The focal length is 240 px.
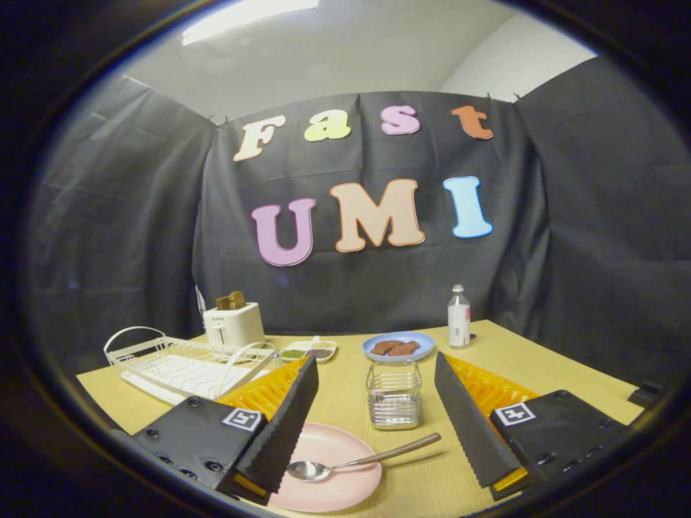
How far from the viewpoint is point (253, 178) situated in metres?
1.047

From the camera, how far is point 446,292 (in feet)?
2.831

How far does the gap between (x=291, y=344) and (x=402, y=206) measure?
0.740 meters

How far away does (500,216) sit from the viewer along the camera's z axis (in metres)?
0.811

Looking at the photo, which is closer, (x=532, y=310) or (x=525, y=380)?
(x=525, y=380)

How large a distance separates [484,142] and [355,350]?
46.17 inches

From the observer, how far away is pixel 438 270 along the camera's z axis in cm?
88.7

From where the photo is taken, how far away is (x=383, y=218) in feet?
3.115

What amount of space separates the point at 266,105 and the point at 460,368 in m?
1.656

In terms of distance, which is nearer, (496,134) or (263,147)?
(496,134)

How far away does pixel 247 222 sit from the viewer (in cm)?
104.2

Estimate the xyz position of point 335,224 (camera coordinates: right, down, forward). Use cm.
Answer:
(-4.6, -16.5, 98.3)

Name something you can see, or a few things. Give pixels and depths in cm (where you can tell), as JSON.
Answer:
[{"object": "clear bottle", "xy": [458, 317]}, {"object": "blue plate", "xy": [373, 350]}, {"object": "yellow table", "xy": [545, 363], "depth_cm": 33.0}, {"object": "metal spoon", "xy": [358, 460]}, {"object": "white toaster", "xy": [234, 324], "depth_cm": 55.5}, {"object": "small wire basket", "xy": [394, 396]}]

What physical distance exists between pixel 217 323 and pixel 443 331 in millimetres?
715

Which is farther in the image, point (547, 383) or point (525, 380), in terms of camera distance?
point (525, 380)

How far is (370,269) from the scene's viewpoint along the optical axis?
0.951 m

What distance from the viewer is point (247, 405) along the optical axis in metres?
0.078

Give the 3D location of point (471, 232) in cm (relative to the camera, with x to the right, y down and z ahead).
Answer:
(50.4, -12.9, 85.4)
